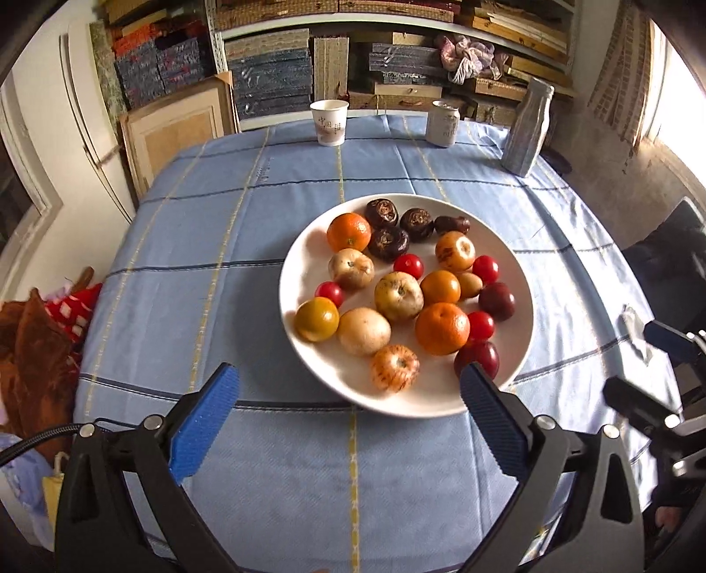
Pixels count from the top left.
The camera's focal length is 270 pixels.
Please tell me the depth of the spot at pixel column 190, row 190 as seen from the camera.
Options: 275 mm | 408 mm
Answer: 408 mm
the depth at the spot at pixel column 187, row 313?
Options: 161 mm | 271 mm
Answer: 271 mm
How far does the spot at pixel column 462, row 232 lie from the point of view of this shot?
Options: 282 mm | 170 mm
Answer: 282 mm
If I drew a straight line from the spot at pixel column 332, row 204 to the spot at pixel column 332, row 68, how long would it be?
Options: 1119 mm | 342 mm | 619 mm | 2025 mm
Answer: 1119 mm
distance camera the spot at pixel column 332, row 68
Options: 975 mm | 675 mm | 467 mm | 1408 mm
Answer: 975 mm
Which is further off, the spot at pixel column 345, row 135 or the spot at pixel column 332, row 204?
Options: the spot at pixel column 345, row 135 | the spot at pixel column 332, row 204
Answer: the spot at pixel column 345, row 135
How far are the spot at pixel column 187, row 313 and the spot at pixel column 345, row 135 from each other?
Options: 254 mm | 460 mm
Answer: 460 mm
